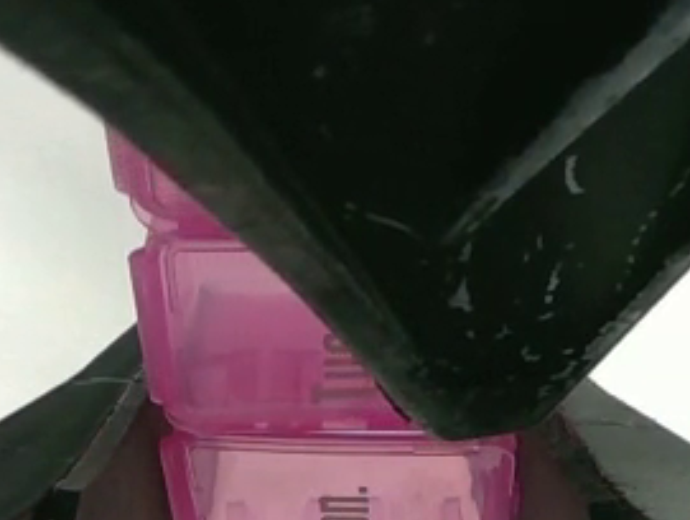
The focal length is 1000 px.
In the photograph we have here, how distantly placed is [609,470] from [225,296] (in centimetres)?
4.0

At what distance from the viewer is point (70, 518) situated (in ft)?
0.253

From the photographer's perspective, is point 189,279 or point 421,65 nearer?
point 421,65

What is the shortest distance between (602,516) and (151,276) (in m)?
0.047

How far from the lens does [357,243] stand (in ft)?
0.206

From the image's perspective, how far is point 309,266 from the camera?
6.1 cm

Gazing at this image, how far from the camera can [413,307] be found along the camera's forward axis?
0.230 feet

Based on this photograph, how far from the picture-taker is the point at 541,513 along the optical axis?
4.02 inches

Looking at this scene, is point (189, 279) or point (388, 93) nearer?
point (388, 93)

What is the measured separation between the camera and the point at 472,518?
0.379 ft

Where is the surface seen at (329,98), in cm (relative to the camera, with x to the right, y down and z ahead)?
(-0.1, -0.9, 5.4)

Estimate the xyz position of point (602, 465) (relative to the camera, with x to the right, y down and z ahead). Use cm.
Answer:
(2.3, 1.8, 8.9)

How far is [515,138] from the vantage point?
0.061 m

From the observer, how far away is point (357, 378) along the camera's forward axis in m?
0.103

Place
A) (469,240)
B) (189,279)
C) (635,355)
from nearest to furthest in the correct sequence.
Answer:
(469,240)
(189,279)
(635,355)

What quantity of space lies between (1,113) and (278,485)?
0.506 feet

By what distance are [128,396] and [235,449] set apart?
0.042 feet

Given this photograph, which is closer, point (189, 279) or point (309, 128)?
point (309, 128)

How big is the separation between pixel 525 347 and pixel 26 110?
0.594 ft

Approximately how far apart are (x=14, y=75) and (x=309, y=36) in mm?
199

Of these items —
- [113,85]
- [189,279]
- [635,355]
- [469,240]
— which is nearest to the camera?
[113,85]

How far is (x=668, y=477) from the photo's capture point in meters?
0.085

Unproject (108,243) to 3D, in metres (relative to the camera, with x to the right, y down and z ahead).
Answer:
(-0.056, -0.004, 0.233)
